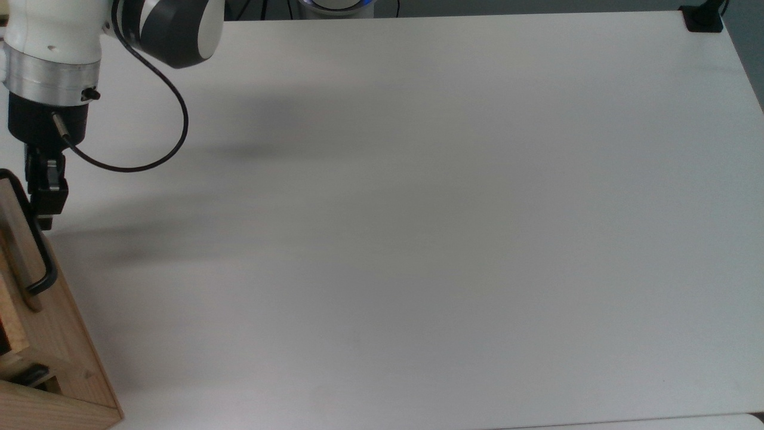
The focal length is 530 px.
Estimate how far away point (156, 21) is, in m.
0.563
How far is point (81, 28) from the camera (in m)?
0.519
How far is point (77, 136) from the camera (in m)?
0.590
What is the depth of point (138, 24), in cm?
56.9
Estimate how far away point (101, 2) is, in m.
0.524
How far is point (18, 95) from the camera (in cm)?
55.7
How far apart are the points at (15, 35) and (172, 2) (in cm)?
14.9
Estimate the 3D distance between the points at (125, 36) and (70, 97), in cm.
9.4
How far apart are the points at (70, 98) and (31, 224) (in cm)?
18.4
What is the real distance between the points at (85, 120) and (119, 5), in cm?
13.1
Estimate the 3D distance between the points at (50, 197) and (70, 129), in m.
0.078
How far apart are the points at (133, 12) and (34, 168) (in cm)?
20.6
